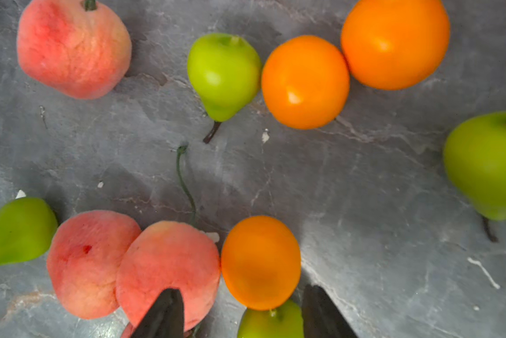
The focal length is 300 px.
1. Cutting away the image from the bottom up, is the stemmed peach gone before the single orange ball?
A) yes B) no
B
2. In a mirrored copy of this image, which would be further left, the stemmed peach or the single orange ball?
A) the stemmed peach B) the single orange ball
B
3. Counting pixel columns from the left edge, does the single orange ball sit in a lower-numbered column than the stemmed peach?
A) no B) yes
A
